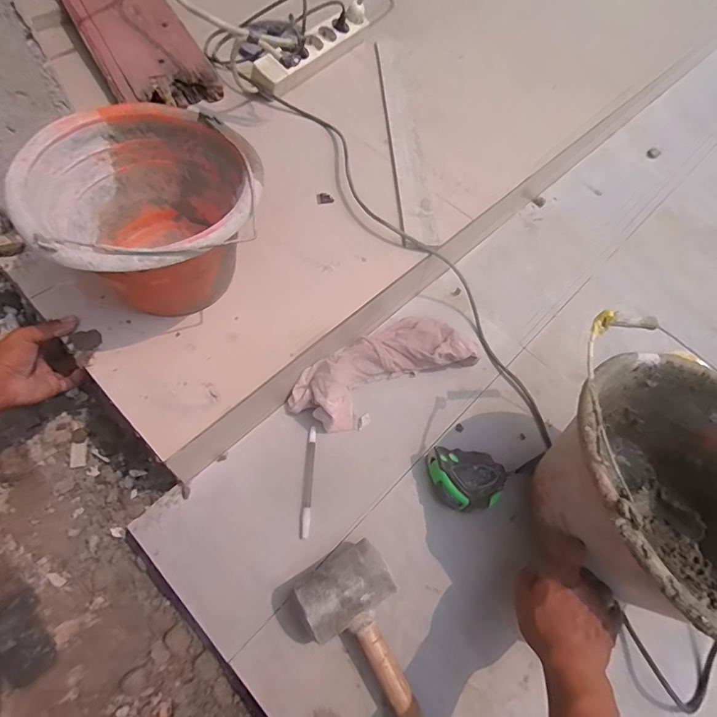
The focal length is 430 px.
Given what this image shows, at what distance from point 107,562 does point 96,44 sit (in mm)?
866

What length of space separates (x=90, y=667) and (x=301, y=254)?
0.587 m

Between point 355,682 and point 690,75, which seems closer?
point 355,682

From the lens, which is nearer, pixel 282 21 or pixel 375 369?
pixel 375 369

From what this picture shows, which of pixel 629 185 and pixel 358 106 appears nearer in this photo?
pixel 358 106

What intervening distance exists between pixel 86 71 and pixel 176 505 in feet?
2.780

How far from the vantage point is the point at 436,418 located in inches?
25.11

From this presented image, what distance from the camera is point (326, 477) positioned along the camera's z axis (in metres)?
0.588

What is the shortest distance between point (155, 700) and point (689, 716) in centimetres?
61.1

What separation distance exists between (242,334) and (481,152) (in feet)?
1.751

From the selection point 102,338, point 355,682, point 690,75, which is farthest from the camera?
point 690,75

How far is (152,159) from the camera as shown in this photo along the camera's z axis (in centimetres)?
55.8

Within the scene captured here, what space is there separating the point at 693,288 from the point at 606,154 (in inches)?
14.37

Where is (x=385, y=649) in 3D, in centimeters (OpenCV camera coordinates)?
(3.0, 31.3, 46.6)

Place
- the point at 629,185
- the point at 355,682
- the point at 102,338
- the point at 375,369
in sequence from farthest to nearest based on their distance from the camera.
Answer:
the point at 629,185
the point at 375,369
the point at 102,338
the point at 355,682

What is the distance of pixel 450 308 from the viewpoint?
73.5cm

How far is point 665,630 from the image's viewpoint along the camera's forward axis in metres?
0.542

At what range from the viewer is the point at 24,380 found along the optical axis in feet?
1.660

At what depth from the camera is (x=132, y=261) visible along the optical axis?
0.410 metres

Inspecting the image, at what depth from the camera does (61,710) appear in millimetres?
491

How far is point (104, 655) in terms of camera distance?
1.709ft

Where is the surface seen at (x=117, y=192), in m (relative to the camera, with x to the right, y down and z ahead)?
(-0.312, -0.214, 0.557)

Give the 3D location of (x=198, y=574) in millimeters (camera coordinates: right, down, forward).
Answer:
(-192, 260, 520)
